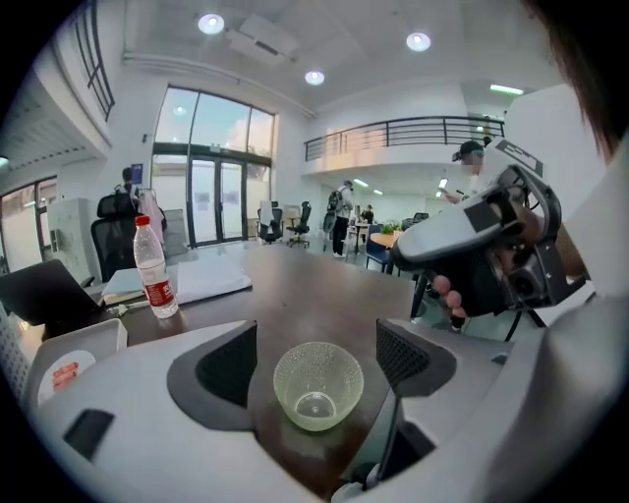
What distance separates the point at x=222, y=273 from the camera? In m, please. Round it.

about 0.45m

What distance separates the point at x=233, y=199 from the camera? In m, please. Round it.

about 3.76m

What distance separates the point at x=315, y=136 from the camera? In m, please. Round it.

about 4.44m

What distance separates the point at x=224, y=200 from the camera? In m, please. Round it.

about 3.58m

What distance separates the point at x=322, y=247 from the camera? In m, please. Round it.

about 4.12m

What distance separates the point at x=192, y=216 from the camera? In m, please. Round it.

about 2.99m

